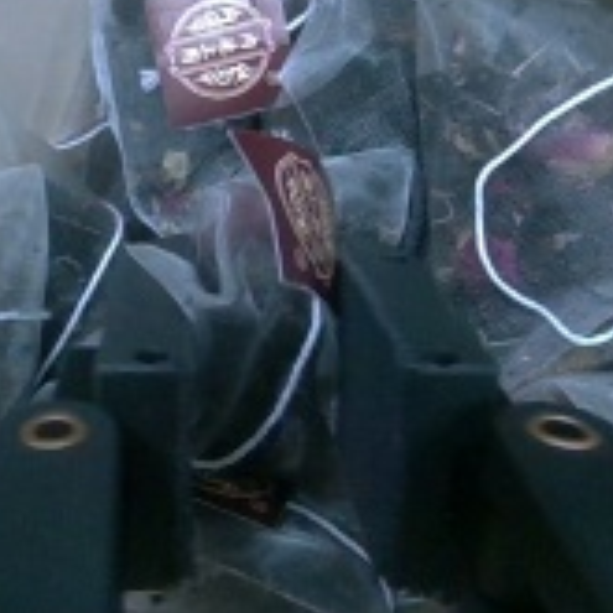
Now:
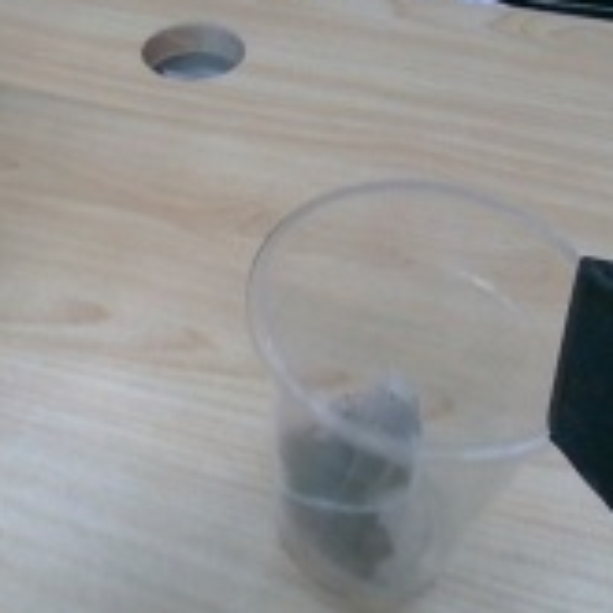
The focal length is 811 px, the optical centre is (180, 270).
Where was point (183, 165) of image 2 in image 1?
out of view
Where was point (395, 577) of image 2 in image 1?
out of view
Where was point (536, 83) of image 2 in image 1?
out of view
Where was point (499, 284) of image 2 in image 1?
out of view
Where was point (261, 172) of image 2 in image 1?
out of view
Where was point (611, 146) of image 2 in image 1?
out of view
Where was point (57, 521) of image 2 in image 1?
out of view
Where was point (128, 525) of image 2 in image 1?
out of view
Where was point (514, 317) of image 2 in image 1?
out of view
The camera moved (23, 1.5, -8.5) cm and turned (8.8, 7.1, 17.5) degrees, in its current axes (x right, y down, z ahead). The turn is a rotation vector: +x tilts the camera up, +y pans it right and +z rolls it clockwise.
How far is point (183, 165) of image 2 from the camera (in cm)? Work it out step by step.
Match in image 1: out of view, so can't triangulate
Depth ≈ 33.3 cm
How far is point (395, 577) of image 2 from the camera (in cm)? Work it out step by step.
Match in image 1: out of view, so can't triangulate
Depth ≈ 19.5 cm
